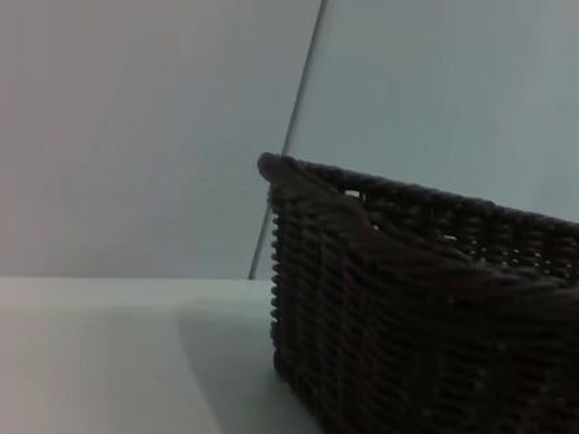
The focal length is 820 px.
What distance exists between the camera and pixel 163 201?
0.53m

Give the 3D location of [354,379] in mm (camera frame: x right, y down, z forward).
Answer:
(30, 74, 375)

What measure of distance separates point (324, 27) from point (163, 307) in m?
0.20

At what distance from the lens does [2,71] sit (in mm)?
456

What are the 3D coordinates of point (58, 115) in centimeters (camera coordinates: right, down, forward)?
(-13.1, -5.7, 48.0)

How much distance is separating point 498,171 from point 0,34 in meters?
0.38

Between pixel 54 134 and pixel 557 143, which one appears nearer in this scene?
pixel 54 134

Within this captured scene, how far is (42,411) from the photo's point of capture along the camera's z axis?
1.224 ft

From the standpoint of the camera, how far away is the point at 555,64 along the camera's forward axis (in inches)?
25.31

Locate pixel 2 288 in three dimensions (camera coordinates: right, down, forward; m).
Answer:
(-0.165, 0.041, 0.487)

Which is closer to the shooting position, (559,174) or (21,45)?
(21,45)

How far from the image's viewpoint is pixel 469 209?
0.51 meters

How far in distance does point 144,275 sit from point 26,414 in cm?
19.1

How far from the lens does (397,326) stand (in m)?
0.34

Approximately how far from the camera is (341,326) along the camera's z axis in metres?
0.38

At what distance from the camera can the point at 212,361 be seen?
18.24 inches

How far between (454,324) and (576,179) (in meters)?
0.43

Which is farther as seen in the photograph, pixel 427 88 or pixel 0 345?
pixel 427 88

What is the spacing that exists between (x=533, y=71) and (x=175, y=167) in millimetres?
292

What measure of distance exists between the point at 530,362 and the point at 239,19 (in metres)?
0.29

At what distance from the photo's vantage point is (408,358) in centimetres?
33.9
